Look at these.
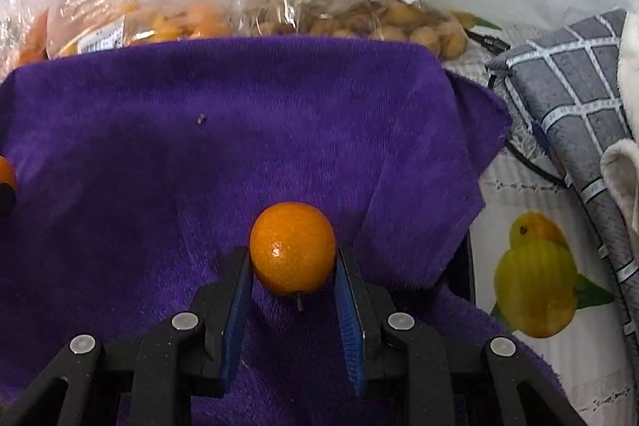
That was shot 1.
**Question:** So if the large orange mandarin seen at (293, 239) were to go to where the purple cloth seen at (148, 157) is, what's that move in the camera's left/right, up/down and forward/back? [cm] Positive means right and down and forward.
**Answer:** (-8.0, -3.0, +6.9)

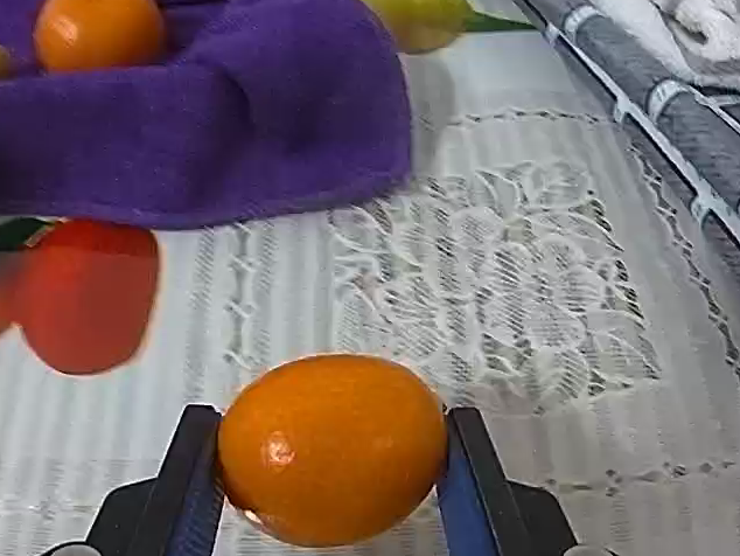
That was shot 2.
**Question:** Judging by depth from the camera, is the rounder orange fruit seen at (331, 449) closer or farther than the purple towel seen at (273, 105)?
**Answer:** closer

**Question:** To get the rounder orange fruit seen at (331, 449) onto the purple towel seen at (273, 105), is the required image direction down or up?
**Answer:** up

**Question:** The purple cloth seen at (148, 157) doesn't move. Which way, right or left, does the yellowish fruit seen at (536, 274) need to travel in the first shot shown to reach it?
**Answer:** left

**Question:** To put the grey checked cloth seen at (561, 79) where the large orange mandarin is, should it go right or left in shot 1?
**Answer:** left

